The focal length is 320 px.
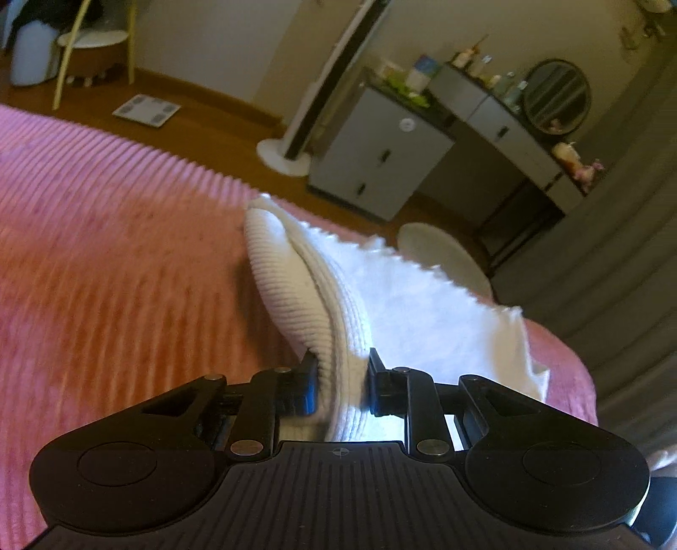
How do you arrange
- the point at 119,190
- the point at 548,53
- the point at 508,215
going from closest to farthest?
the point at 119,190
the point at 548,53
the point at 508,215

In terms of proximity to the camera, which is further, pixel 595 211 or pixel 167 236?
pixel 595 211

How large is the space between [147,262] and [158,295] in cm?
3.2

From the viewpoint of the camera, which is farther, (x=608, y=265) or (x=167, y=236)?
(x=608, y=265)

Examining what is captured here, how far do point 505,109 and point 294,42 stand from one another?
0.963 metres

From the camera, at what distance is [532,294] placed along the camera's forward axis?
53.53 inches

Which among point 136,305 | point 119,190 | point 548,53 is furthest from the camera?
point 548,53

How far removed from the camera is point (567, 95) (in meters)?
1.089

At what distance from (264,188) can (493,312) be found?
1005 millimetres

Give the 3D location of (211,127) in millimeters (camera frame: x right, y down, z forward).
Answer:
(-576, -696, 1236)

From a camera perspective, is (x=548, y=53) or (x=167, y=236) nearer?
(x=167, y=236)

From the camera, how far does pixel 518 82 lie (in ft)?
3.446

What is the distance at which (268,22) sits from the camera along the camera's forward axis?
41.65 inches

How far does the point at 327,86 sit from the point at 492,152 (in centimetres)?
95.9

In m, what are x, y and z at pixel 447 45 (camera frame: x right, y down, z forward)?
(0.476, -1.035, 1.045)

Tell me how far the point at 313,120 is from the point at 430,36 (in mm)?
658

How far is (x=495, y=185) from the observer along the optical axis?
5.369 feet

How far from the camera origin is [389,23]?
100.2cm

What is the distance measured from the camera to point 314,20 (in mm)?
1062

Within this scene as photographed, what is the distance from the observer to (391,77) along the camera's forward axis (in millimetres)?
1105

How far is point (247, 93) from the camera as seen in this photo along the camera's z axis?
4.390 ft

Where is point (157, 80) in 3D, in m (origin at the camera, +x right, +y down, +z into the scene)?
(-0.932, -1.033, 1.187)

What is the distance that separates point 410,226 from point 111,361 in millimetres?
1484
